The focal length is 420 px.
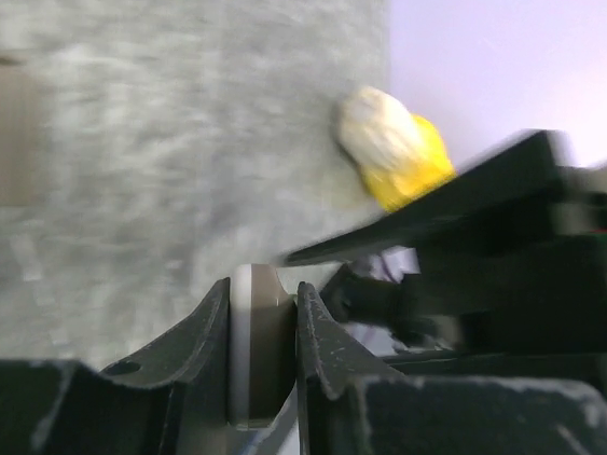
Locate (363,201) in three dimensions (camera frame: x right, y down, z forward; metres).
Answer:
(0.086, -0.037, 0.611)

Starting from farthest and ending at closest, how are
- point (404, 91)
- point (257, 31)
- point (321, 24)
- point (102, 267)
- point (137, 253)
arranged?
point (404, 91), point (321, 24), point (257, 31), point (137, 253), point (102, 267)

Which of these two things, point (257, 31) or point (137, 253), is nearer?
point (137, 253)

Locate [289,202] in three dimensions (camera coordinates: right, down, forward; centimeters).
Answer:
(-1.4, -2.4, 40.7)

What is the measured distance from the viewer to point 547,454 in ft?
0.103

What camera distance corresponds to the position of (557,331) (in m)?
0.160

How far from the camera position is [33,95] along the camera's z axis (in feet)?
0.583

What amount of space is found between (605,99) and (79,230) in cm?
67.8

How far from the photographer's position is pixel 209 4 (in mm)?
282

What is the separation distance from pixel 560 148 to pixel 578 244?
35 millimetres

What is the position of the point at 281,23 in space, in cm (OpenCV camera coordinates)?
(-1.9, -17.6, 36.7)

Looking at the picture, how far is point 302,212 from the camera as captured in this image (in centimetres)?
43.3

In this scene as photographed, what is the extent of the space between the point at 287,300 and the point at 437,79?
0.639 meters

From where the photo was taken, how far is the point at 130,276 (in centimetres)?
23.8

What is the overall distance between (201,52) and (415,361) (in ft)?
0.754

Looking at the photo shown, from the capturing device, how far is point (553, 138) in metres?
0.153

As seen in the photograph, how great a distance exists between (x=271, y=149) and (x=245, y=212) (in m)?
0.065

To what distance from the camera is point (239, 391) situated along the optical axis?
11.2cm

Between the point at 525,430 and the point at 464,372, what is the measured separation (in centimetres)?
14.4

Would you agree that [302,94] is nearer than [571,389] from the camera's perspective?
No

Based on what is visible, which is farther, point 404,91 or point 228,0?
point 404,91

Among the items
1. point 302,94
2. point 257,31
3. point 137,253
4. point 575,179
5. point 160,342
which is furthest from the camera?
point 302,94

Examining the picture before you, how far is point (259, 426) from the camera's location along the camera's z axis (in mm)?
114
